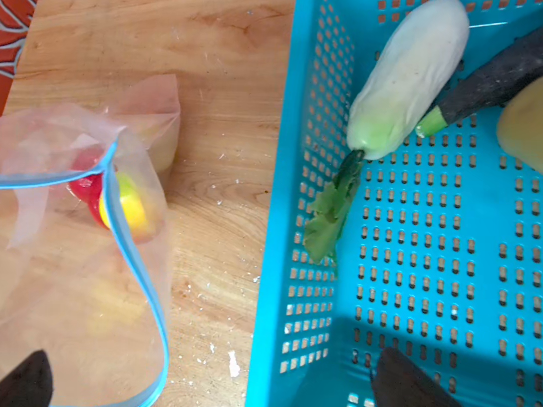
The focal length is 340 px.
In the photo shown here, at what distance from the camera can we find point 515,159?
11.09 inches

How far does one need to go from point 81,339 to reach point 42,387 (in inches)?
13.65

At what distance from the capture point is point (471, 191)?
0.286m

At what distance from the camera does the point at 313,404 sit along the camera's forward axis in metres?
0.241

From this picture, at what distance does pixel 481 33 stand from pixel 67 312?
49.6cm

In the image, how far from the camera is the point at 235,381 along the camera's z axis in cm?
31.8

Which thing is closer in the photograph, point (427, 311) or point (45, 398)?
point (45, 398)

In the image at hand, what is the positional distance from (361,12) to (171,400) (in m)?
0.379

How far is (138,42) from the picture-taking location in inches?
16.52

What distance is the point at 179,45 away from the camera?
15.69 inches

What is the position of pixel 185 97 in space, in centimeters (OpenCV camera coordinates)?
(-10.5, -11.9, 38.3)

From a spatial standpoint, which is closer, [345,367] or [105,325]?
[345,367]

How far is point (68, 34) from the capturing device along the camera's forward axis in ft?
1.540

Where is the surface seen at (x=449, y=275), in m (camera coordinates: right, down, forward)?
(0.127, 0.047, 0.280)

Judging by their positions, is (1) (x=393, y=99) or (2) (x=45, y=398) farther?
(1) (x=393, y=99)

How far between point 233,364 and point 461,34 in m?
0.315

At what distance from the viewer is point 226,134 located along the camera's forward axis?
1.177 ft
